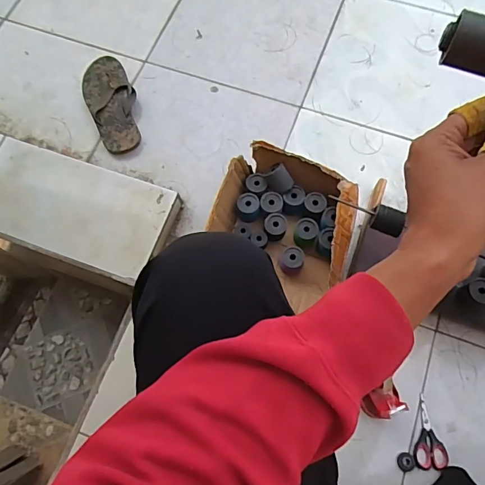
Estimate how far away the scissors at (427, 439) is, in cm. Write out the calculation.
Edge pixels: (419, 398), (448, 464)
Physical size across the line of sight ≈ 12.7 cm
Apparent size = √((448 - 419)² + (464 - 398)²) = 72 px
Focal length ≈ 420 px
Depth = focal length · physical size / apparent size = 420 · 12.7 / 72 = 74.1 cm
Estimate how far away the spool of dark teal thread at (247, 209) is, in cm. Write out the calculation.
Edge pixels: (247, 192), (247, 222)
Physical size across the line of sight ≈ 6.0 cm
Apparent size = 222 - 192 = 30 px
Depth = focal length · physical size / apparent size = 420 · 6.0 / 30 = 84.0 cm
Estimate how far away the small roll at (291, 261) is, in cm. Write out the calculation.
Edge pixels: (291, 246), (291, 276)
Physical size across the line of sight ≈ 5.7 cm
Apparent size = 276 - 246 = 30 px
Depth = focal length · physical size / apparent size = 420 · 5.7 / 30 = 79.8 cm
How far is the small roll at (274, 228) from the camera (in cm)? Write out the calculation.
Edge pixels: (275, 212), (275, 241)
Physical size across the line of sight ≈ 5.7 cm
Apparent size = 241 - 212 = 29 px
Depth = focal length · physical size / apparent size = 420 · 5.7 / 29 = 82.6 cm
